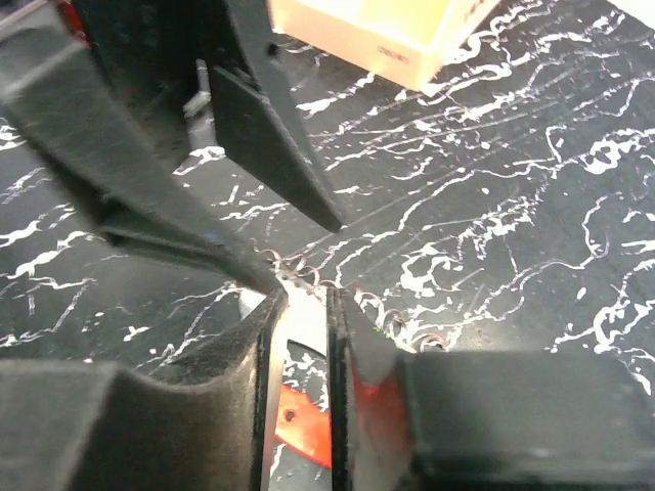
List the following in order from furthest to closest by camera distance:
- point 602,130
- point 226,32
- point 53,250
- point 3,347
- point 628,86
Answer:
point 628,86 → point 602,130 → point 53,250 → point 3,347 → point 226,32

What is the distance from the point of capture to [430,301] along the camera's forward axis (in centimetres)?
27.9

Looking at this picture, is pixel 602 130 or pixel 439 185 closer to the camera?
pixel 439 185

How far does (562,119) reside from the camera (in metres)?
0.357

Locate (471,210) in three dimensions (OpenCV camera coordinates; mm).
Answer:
(112, -31, 313)

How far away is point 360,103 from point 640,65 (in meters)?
0.278

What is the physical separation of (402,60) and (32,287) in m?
0.351

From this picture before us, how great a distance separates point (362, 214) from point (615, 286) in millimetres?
186

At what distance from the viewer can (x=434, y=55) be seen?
35.8cm

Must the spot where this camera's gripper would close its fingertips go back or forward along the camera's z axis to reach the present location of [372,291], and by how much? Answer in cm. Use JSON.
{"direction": "forward", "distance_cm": 13.4}

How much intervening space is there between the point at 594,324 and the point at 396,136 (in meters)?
0.208

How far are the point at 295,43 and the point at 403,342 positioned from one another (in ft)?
1.062

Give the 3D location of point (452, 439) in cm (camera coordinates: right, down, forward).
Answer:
(1.1, 1.6, 3.5)

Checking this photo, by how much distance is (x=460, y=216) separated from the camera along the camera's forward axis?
311 millimetres

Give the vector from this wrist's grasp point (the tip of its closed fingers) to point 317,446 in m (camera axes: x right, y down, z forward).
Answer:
(0.002, 0.098, 0.084)

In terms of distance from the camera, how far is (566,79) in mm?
382

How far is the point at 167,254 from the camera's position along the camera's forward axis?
17.1 cm

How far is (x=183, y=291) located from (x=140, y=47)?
19.2 cm

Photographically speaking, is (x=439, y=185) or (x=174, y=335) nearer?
(x=174, y=335)

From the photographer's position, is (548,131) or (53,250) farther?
(548,131)

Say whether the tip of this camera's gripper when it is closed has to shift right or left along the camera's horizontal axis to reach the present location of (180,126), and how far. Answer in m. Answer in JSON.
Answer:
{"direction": "left", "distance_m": 0.054}

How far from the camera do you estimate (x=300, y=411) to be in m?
0.243

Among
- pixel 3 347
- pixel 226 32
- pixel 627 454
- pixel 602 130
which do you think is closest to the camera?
pixel 627 454

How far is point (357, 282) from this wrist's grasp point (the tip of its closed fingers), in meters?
0.140

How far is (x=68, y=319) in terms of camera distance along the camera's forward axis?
278mm

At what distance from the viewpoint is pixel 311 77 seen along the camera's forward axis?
1.278 feet

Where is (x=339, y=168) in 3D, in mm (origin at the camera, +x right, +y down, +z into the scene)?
(9, -67, 336)
